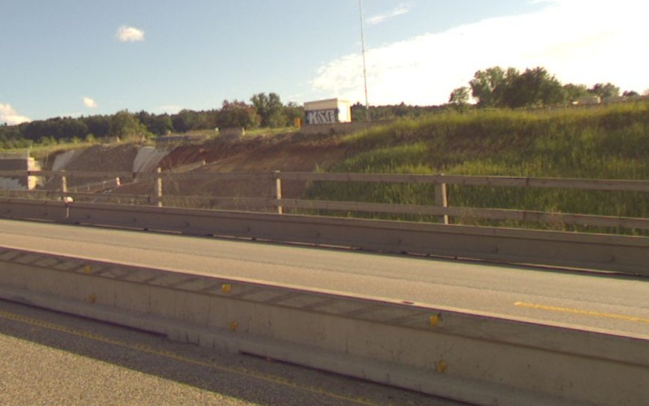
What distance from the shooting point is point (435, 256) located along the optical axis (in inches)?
479

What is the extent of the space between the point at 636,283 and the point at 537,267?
57.8 inches

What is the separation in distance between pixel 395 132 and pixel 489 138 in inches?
319

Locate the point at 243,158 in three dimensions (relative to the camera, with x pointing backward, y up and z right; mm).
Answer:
(-65099, 3825, -7278)

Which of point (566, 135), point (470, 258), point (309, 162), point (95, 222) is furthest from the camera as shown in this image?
point (309, 162)

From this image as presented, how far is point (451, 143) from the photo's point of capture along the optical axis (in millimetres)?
52161

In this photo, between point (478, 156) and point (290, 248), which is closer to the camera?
point (290, 248)

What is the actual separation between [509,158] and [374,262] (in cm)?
3885

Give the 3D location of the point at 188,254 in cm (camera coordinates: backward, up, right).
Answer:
(-1066, -75, -200)

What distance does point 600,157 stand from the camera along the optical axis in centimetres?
4510

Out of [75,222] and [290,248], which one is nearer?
[290,248]

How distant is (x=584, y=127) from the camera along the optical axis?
48376 mm

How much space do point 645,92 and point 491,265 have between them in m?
40.5

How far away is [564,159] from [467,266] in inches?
1440

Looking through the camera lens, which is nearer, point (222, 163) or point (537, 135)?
point (537, 135)

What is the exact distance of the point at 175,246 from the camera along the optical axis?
11900 mm

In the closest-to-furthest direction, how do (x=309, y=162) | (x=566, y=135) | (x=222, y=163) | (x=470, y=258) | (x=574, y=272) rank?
(x=574, y=272) → (x=470, y=258) → (x=566, y=135) → (x=309, y=162) → (x=222, y=163)

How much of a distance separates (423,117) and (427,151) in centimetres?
482

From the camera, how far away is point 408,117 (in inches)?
2234

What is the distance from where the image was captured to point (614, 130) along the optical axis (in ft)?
155

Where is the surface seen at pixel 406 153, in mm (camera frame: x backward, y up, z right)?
(-52278, 3374, 5410)

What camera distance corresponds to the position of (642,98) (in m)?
53.7

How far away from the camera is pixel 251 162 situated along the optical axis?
208 ft
